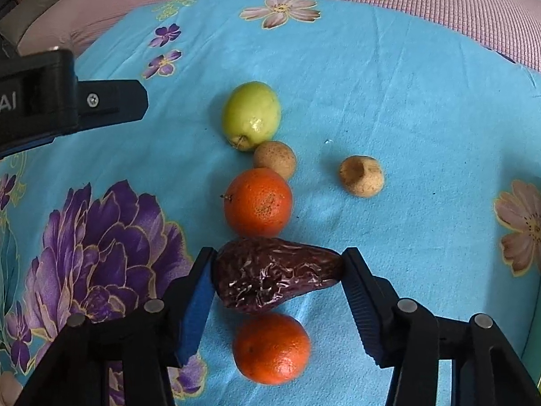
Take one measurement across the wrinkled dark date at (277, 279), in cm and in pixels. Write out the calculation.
Physical size ≈ 2.8 cm
Endpoints: (277, 238), (277, 305)
Apparent size = 305 - 238 = 67 px
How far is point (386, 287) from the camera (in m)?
0.085
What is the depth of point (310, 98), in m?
0.195
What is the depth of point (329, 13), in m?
0.248
